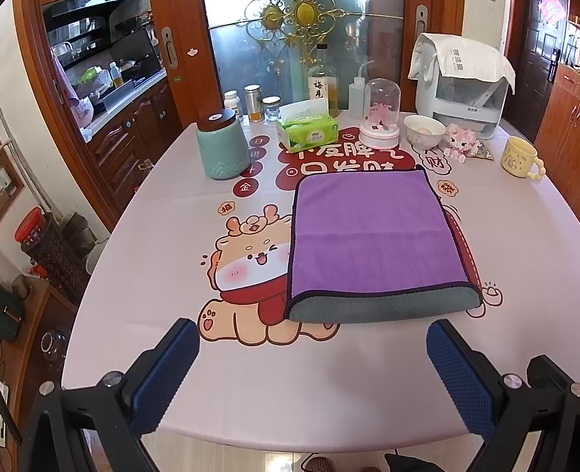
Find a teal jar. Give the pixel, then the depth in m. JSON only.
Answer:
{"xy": [221, 145], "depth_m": 0.548}

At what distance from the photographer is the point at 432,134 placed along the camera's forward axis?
57.0 cm

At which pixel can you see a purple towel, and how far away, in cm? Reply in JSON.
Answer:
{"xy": [369, 231], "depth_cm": 46.1}

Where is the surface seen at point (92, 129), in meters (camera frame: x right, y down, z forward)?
(-1.077, -0.578, 1.111)

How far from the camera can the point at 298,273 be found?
0.419m

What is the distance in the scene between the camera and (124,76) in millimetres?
1493

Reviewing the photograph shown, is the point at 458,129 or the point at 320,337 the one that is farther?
the point at 458,129

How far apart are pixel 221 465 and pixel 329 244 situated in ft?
3.253

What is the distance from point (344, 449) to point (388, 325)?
7.12 inches

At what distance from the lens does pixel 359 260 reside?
0.425 m

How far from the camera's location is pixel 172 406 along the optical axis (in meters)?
0.300

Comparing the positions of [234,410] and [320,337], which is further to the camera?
[320,337]

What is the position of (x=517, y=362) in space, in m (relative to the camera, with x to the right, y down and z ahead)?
(0.334, 0.186, 0.267)

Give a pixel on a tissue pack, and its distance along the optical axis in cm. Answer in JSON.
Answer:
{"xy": [308, 131], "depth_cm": 62.2}

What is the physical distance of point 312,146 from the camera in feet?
2.154

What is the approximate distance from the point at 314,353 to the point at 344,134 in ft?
1.901

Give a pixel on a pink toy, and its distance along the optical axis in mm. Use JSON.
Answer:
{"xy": [461, 142], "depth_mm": 561}

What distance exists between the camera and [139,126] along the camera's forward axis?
156.3cm

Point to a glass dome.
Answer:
[381,114]

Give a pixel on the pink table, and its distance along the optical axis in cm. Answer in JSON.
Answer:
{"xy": [156, 227], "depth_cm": 53.6}

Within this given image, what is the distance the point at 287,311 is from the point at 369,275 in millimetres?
138

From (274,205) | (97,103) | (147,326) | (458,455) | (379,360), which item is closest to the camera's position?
(379,360)

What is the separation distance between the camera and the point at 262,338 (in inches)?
14.15
